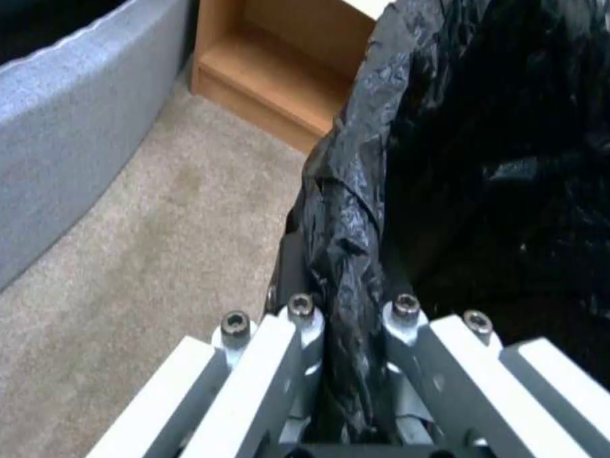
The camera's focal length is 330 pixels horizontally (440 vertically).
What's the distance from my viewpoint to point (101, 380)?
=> 38.6 centimetres
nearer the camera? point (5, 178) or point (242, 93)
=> point (5, 178)
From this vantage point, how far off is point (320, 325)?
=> 9.5 centimetres
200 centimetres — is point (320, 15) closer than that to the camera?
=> yes
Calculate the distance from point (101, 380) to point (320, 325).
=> 39.8 centimetres
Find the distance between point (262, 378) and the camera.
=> 7.3 centimetres
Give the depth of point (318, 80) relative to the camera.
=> 90.4 centimetres
